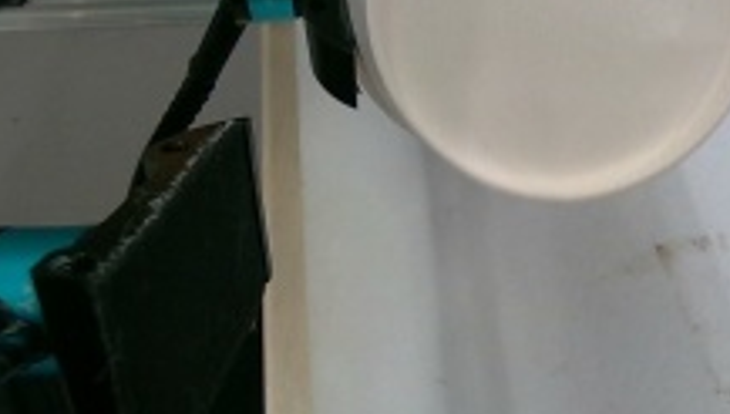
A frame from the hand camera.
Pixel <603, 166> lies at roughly 6.3 in from the camera.
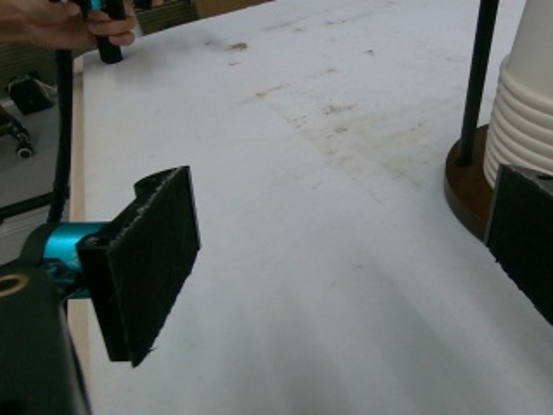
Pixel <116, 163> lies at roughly 10.7 in from the camera.
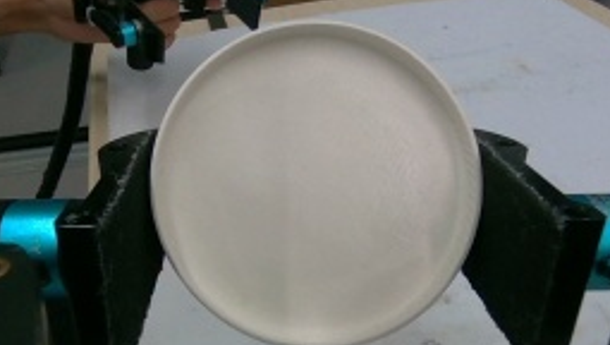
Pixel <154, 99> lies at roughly 18.3 in from the camera.
